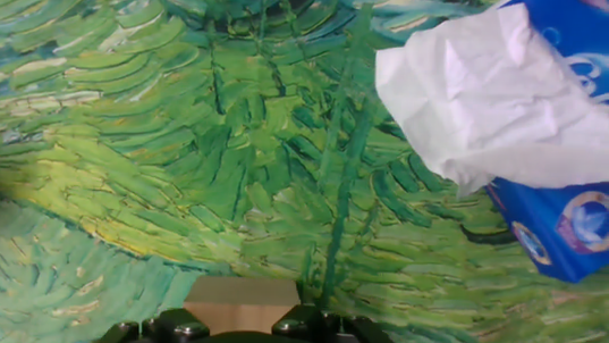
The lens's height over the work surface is 295 mm.
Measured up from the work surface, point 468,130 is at 46 mm.
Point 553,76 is 53 mm above the work surface.
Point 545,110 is 53 mm above the work surface.
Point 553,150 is 55 mm above the work surface.
